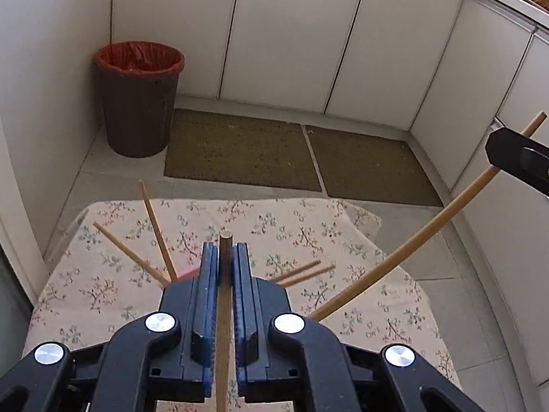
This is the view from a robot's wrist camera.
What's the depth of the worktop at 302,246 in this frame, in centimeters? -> 57.0 centimeters
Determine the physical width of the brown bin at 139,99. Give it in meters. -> 0.221 meters
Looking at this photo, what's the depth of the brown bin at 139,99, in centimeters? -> 94.8 centimeters
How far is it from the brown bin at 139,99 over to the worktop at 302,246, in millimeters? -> 614 millimeters
